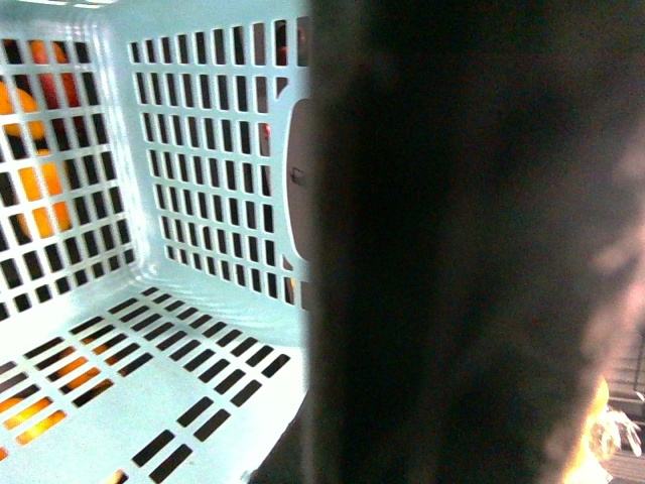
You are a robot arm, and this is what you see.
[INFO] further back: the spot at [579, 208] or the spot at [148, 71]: the spot at [148, 71]
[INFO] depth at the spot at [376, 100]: 3.3 in
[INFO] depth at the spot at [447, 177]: 3.2 in
